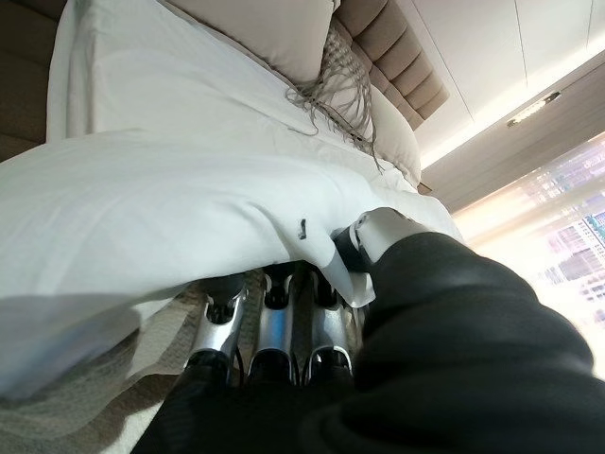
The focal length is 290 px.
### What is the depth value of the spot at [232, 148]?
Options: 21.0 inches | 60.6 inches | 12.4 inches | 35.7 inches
21.0 inches

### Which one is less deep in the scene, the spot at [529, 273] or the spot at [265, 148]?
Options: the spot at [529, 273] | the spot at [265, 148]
the spot at [265, 148]

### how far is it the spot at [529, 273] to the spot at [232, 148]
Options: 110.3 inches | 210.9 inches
110.3 inches

